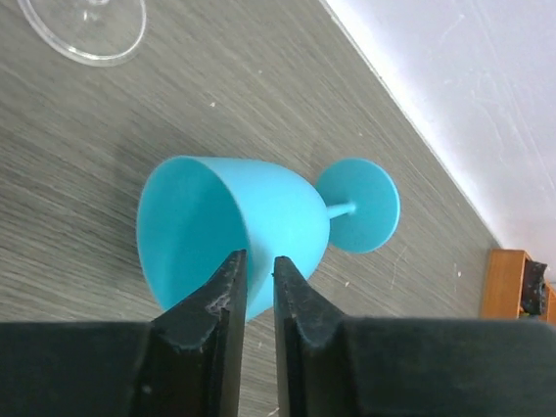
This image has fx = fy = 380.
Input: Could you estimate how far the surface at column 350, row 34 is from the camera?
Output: Roughly 14.8 in
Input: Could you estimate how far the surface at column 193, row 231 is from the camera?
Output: Roughly 8.1 in
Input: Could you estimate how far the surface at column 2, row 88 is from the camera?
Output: Roughly 6.9 in
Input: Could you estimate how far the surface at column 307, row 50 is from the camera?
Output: Roughly 13.0 in
